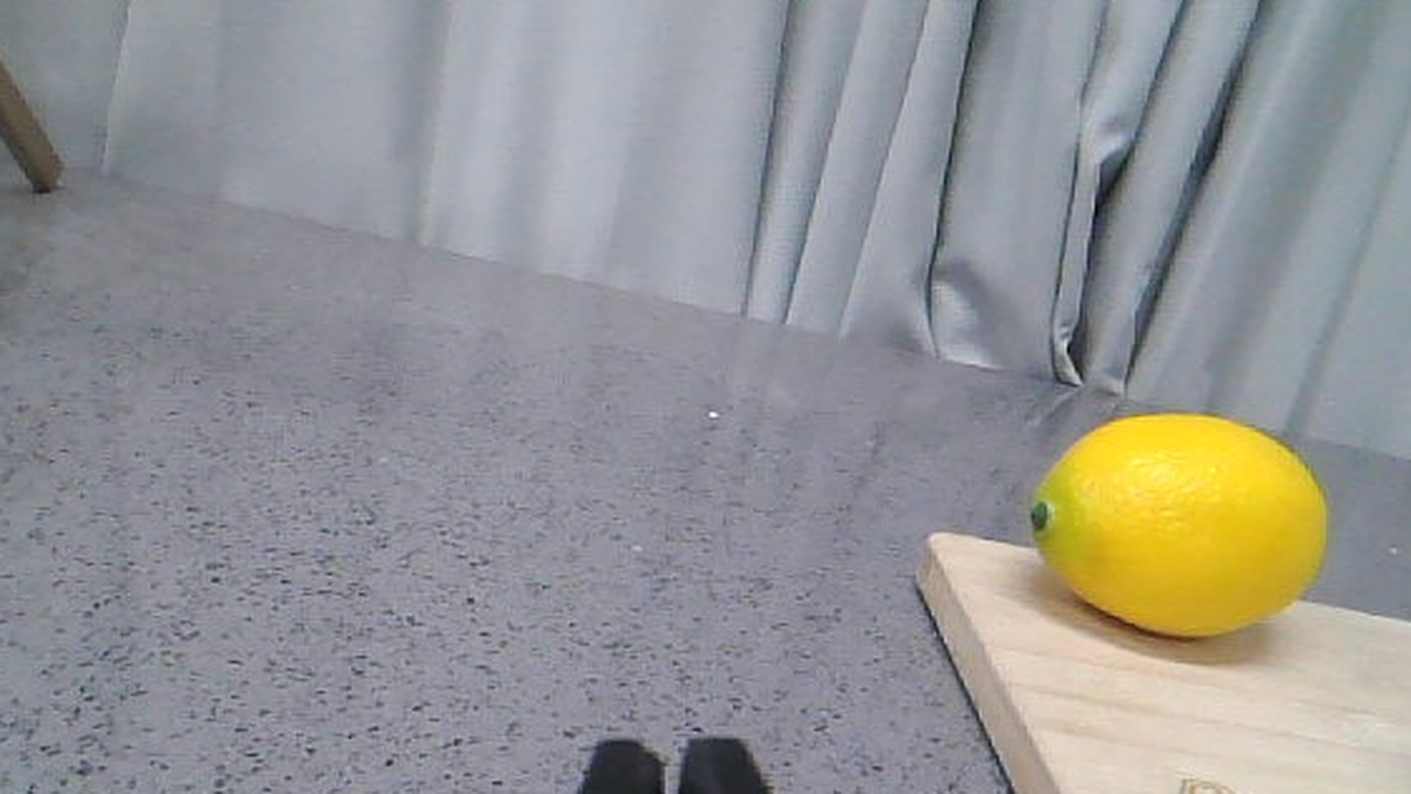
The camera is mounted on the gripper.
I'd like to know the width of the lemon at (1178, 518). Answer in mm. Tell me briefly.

To fit around the lemon at (1178, 518), the fingers should spread 80 mm.

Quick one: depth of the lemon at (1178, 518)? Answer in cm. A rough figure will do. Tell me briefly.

The depth of the lemon at (1178, 518) is 34 cm.

